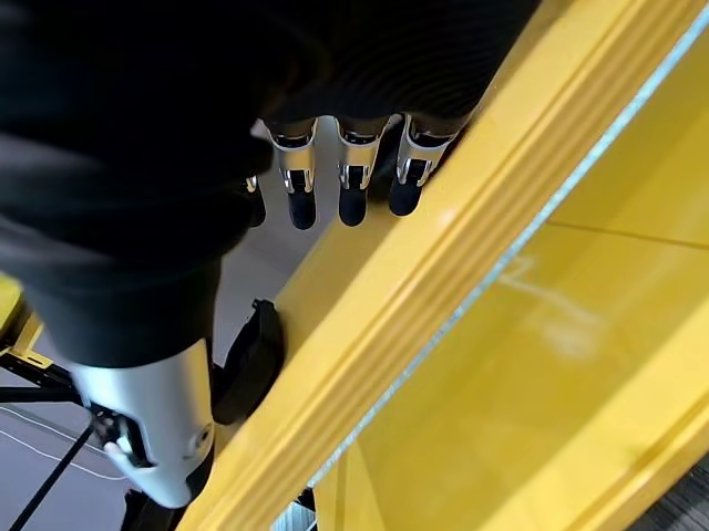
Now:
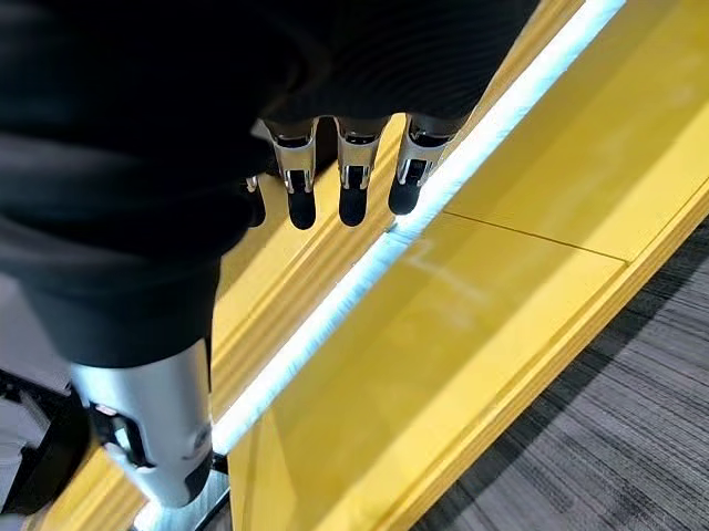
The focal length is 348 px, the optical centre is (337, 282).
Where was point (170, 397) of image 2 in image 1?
on the gripper
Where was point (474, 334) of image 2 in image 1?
[604, 369]
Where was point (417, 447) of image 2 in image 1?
[537, 506]
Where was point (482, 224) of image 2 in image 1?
[598, 233]
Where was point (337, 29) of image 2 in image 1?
on the gripper
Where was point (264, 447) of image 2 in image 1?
[352, 485]
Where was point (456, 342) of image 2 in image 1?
[579, 378]
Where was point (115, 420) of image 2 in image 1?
on the gripper
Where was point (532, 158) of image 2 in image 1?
[656, 155]
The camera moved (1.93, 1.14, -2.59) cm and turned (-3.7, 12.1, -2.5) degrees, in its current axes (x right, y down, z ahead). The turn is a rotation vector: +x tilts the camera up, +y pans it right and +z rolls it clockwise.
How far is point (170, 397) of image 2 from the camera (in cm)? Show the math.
Match in image 1: it moves with the camera, so can't triangulate
Depth by eye ≈ 6.5 cm
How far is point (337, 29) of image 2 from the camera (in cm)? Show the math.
Match in image 1: it moves with the camera, so can't triangulate
Depth by eye ≈ 5.8 cm
